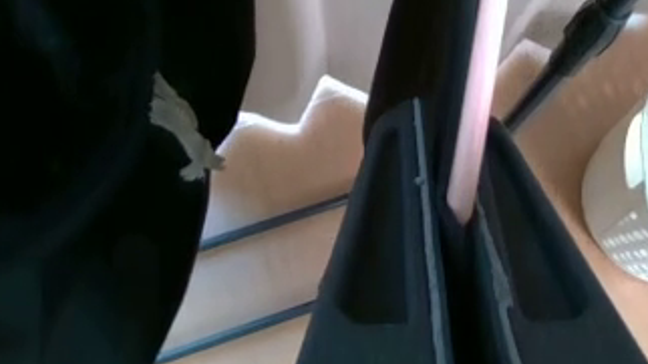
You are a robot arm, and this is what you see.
Operator: Is the point at <339, 45> at less than 1 foot from the camera? Answer yes or no.
Robot: no
Operator: Is the point at <339, 129> at less than 8 feet from the camera? Answer yes or no.
Robot: yes
Operator: Is the point at <325, 121> at less than 7 feet from the camera? Answer yes or no.
Robot: yes
Operator: Is the point at <262, 264> at less than 2 feet from the camera? Answer yes or no.
Robot: no
Operator: Is the point at <610, 169> at less than 2 feet from the camera? Answer yes or no.
Robot: no
Operator: Is the point at <248, 186> at less than 6 feet from the camera? Answer yes or no.
Robot: yes
Operator: Report the depth value at the point at <226, 284>. I need it in feet.
Robot: About 4.0 feet.
Operator: Quick check: how far is the point at <325, 121> from the point at <248, 186> in feet?
Robot: Estimated: 0.6 feet.
